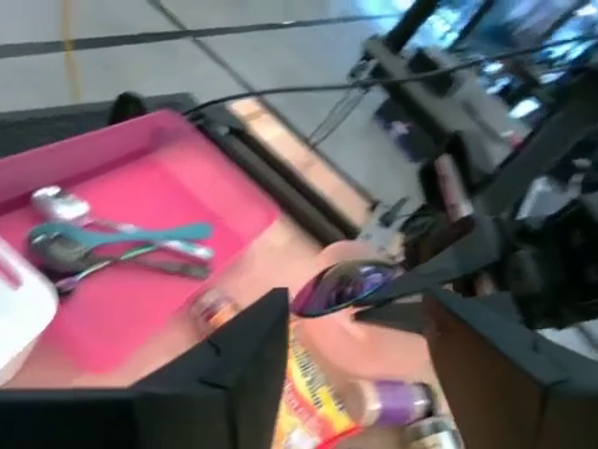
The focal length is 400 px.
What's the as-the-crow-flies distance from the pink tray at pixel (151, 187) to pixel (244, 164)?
I get 0.5 ft.

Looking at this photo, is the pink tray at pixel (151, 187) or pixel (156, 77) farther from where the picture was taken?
pixel (156, 77)

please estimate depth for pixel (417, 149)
Looks like 10.1 ft.

